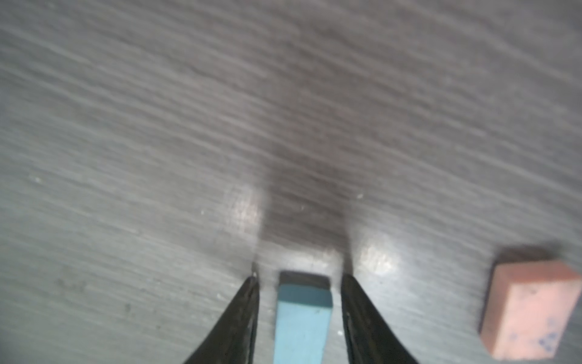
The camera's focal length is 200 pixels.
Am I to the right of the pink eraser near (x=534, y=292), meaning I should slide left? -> no
